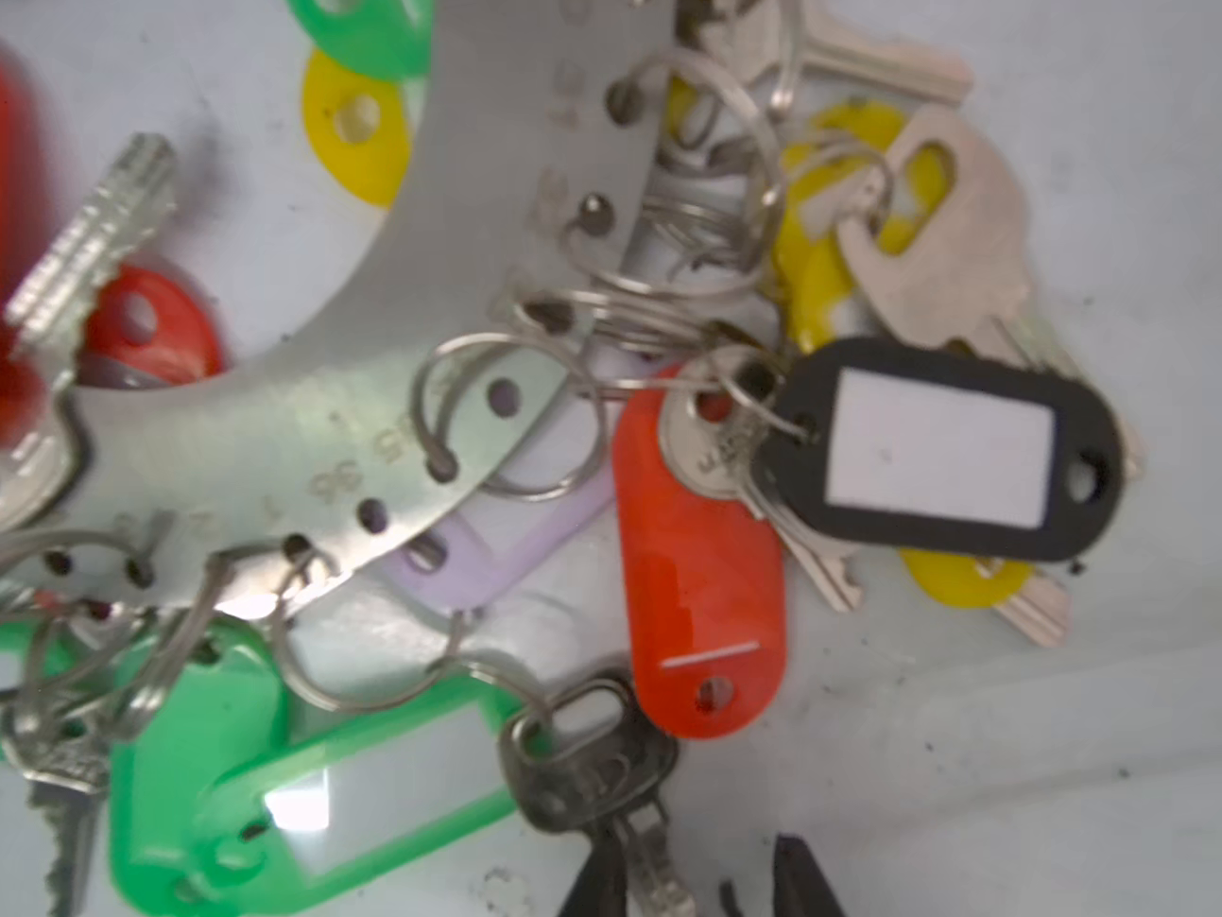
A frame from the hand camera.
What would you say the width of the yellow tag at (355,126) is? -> Approx. 1.4 cm.
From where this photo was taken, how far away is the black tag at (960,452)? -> Approx. 7.6 cm.
